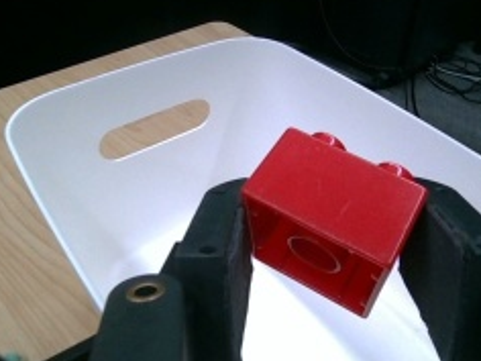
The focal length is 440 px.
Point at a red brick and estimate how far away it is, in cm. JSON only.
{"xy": [333, 219], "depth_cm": 8.6}
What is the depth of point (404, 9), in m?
1.523
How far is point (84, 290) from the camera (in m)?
0.321
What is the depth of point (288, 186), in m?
0.090
